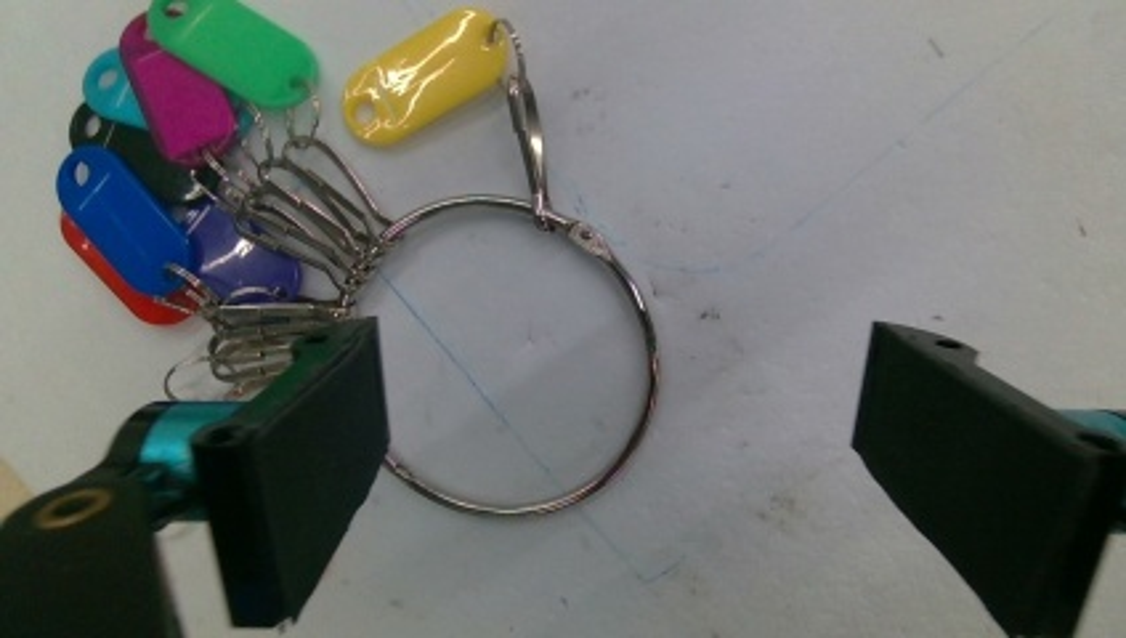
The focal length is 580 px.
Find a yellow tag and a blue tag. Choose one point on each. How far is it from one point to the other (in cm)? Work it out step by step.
Yellow tag: pixel (444, 65), depth ≈ 14.8 cm
Blue tag: pixel (134, 232), depth ≈ 15.5 cm
Gap in the image plane ≈ 9.5 cm
Depth gap = 15.5 - 14.8 = 0.7 cm
Straight-line distance = √(gap in the image plane² + depth gap²) = √(9.5² + 0.7²) = 9.5 cm
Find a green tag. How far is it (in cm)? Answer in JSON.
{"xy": [240, 49], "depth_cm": 15.2}
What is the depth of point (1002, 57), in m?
0.140
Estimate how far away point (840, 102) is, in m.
0.144
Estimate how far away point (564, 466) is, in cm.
16.0
